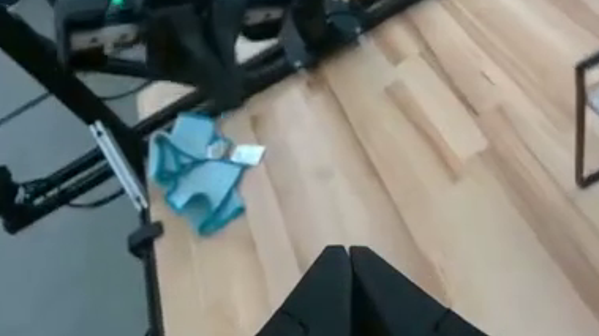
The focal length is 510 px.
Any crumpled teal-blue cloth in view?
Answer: yes
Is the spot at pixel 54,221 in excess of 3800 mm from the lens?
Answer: no
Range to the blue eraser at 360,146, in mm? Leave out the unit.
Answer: not in frame
